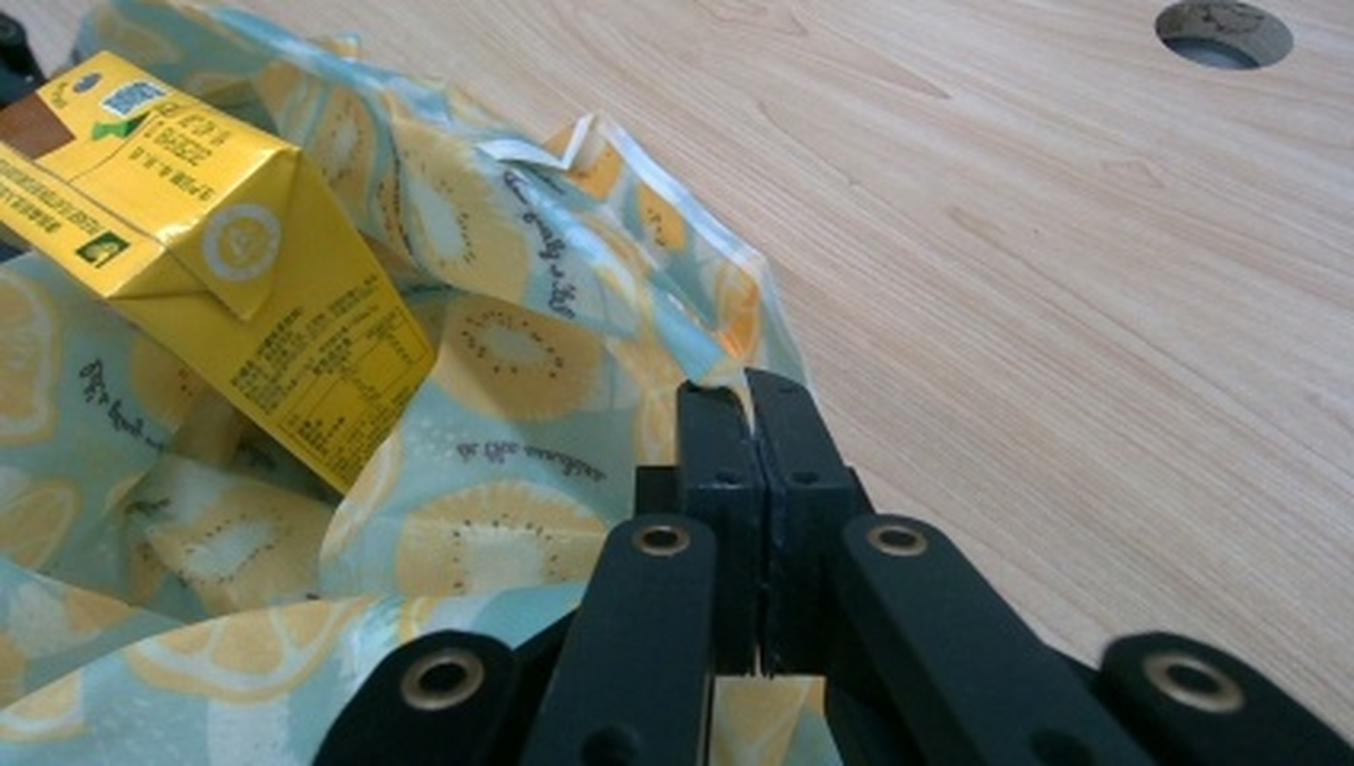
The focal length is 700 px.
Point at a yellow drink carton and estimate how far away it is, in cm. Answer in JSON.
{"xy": [177, 205], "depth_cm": 11.6}
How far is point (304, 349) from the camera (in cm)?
14.7
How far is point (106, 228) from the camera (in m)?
0.116
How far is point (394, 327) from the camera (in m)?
0.166
